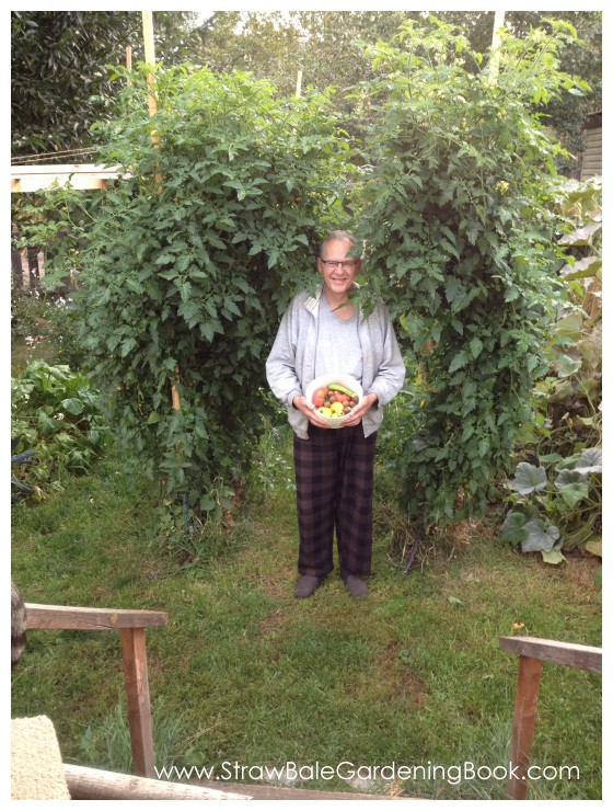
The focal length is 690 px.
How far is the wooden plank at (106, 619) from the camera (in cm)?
175.3
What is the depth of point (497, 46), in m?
2.580
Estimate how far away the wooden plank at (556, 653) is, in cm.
167.2
